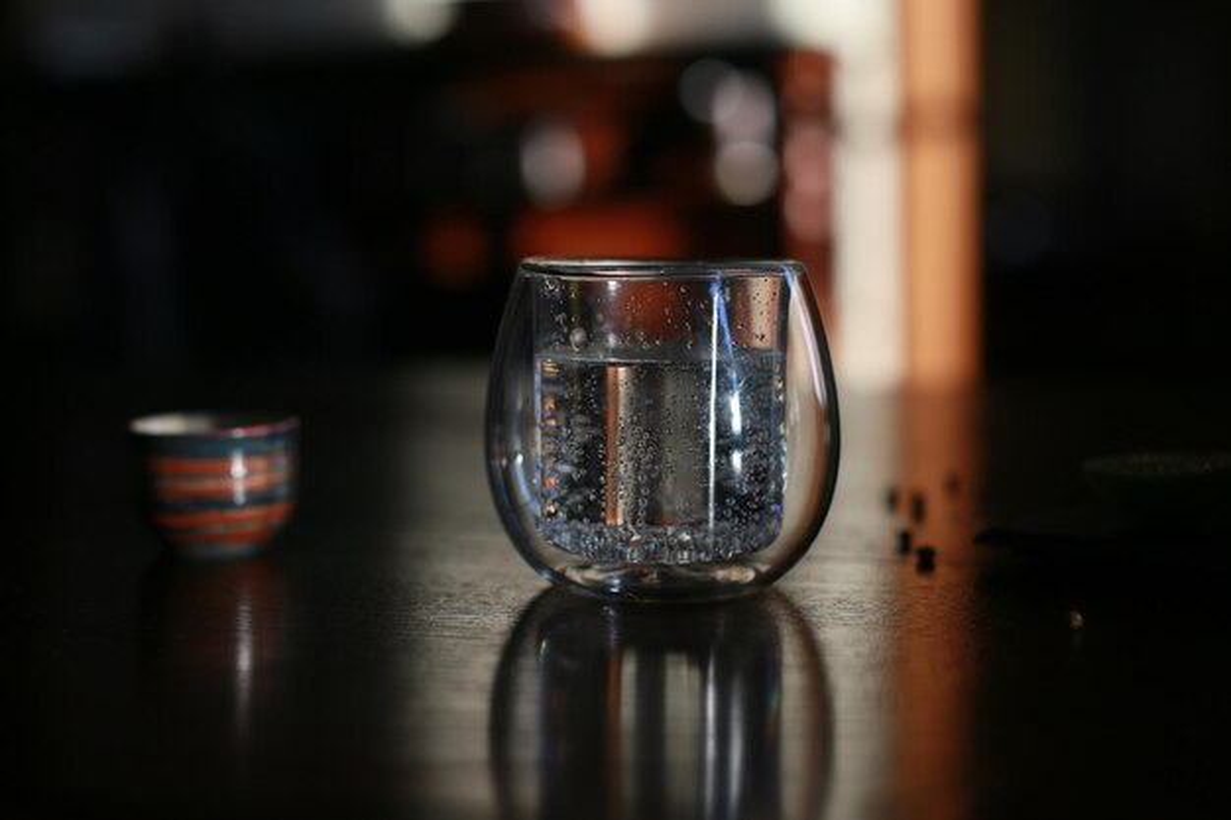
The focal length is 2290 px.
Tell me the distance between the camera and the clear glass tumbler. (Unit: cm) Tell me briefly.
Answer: Approximately 60.1 centimetres.
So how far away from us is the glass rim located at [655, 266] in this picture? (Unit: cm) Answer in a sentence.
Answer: I'd say 59.3 centimetres.
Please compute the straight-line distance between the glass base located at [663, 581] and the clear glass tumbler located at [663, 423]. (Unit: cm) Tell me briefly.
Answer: 4.2 centimetres or so.
